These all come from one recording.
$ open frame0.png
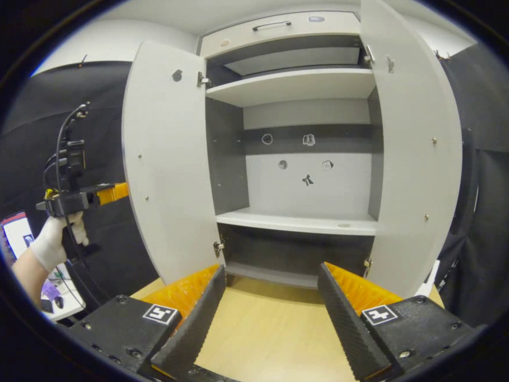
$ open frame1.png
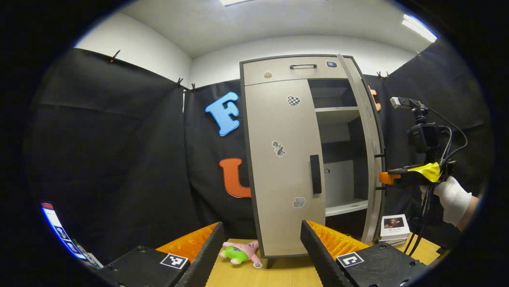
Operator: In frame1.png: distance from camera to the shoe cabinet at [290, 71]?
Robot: around 55.0 centimetres
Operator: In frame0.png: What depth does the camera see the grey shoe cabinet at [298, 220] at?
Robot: around 56.9 centimetres
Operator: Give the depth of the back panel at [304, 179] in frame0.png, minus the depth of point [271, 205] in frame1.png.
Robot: 24.0 centimetres
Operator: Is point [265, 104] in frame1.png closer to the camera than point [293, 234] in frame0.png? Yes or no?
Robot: yes
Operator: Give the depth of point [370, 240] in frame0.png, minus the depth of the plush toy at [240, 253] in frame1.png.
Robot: -13.5 centimetres
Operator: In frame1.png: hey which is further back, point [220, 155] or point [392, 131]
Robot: point [220, 155]
